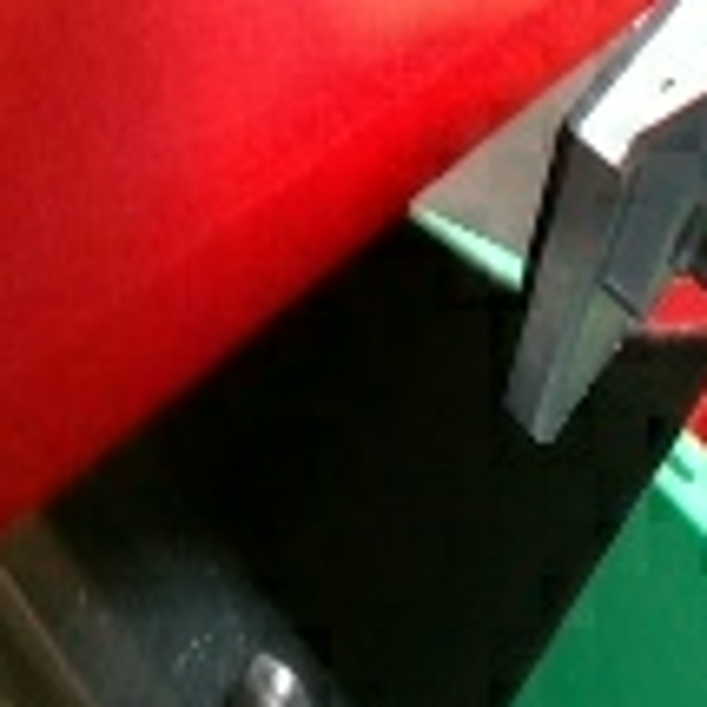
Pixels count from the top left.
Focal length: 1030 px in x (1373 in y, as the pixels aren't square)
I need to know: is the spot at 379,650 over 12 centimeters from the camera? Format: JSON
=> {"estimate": true}
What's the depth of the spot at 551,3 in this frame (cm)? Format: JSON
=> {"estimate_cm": 13.5}
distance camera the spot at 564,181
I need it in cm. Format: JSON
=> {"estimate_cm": 12.7}
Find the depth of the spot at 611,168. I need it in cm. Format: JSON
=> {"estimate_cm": 11.9}
